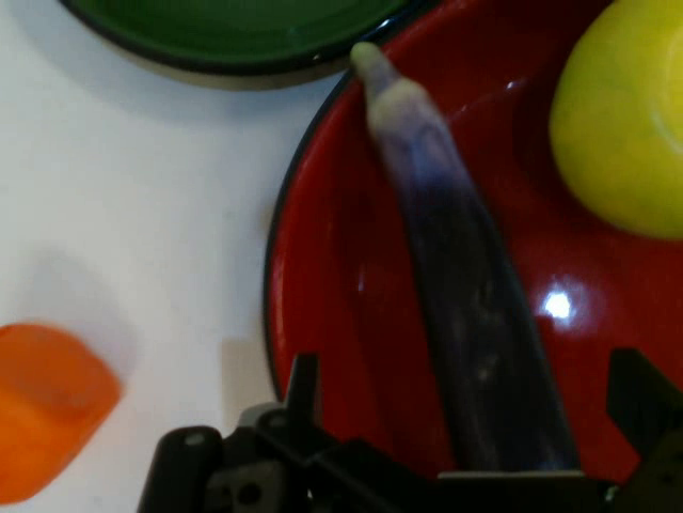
From where this photo was taken, how far away is the spot at (558, 326)? Round it.
=> 0.26 m.
Estimate the distance between the camera and the spot at (151, 364). Round it.
=> 0.28 m.
Report the depth value at the spot at (407, 420). Round it.
=> 0.26 m.
Given 0.62 m, is the spot at (132, 148) nearer the camera than that? Reply YES or NO.
=> YES.
I'd like the distance from the camera to the spot at (408, 275). Round it.
=> 0.27 m.
camera to the spot at (590, 230) distance pls
Round it.
=> 0.26 m.
From where this photo was taken, how far away is the spot at (390, 378)? Round it.
=> 0.27 m.
